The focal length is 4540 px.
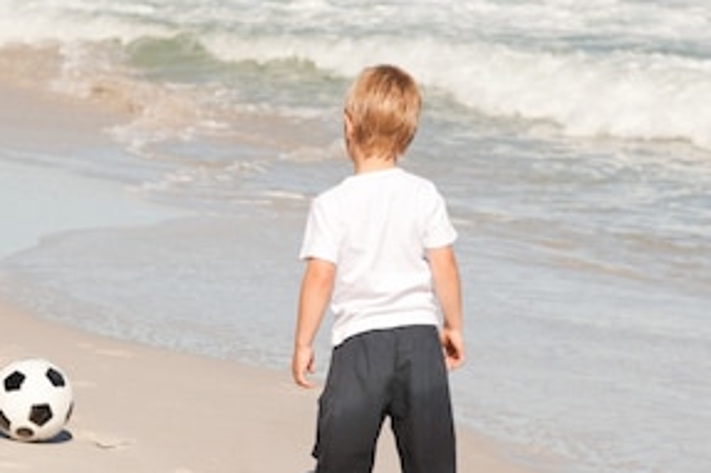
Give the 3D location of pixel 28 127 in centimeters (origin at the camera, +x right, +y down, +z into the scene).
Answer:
(-171, -57, 2371)

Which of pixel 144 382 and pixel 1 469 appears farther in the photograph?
pixel 144 382

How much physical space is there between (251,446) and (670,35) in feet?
55.0

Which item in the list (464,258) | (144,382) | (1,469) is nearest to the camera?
(1,469)

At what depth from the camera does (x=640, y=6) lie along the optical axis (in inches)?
1248

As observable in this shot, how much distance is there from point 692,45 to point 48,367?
16.8 meters

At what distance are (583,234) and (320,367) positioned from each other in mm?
4694

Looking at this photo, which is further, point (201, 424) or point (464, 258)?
point (464, 258)

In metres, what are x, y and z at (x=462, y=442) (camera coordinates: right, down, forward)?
(0.32, 0.61, 13.44)

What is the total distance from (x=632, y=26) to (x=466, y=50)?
8.69 ft

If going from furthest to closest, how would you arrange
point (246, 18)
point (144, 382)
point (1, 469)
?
point (246, 18), point (144, 382), point (1, 469)

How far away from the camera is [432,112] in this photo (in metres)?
25.8

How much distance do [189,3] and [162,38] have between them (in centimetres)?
218

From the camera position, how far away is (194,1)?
31.4 m

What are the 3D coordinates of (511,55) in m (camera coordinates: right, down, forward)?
(0.94, -1.09, 27.43)

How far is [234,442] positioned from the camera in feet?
42.5

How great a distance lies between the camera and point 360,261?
10.9 metres

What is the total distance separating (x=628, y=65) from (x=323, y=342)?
11759mm

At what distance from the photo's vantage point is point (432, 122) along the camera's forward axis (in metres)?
25.1

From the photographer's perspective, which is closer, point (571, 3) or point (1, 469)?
point (1, 469)

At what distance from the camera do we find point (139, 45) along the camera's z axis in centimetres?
2895

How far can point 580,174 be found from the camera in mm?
22458

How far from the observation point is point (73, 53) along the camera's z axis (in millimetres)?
28650
